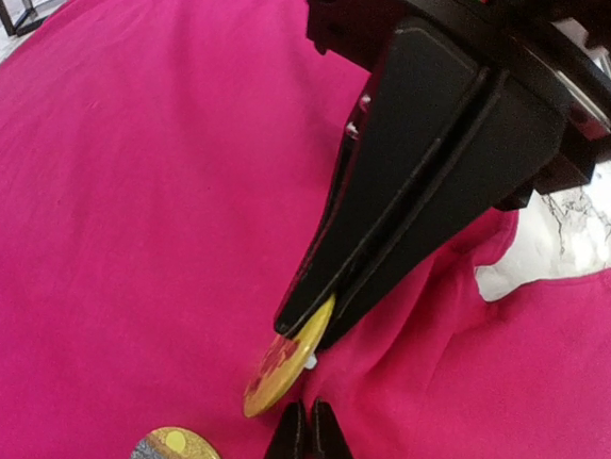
[INFO] deeper object, point (197, 390) vs point (351, 84): point (351, 84)
